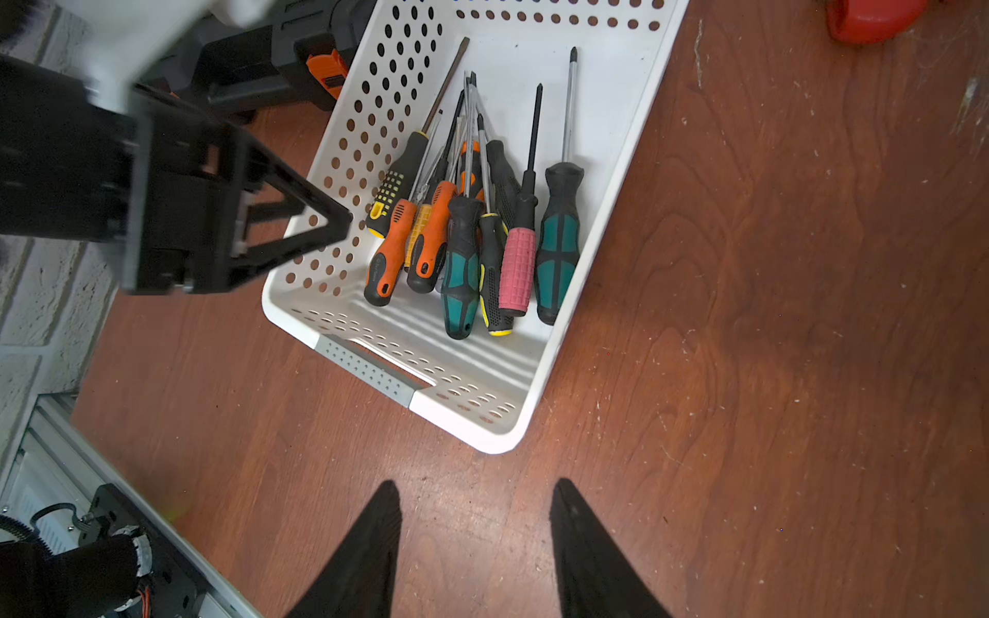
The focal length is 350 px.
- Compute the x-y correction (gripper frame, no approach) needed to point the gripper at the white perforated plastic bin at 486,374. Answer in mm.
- Shift 9 mm right and 80 mm down.
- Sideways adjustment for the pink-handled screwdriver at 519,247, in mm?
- That's 31 mm right.
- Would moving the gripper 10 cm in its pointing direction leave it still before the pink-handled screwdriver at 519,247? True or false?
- True
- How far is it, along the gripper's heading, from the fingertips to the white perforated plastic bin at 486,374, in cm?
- Still 15.4 cm.
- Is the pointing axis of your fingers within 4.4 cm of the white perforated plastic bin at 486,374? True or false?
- False
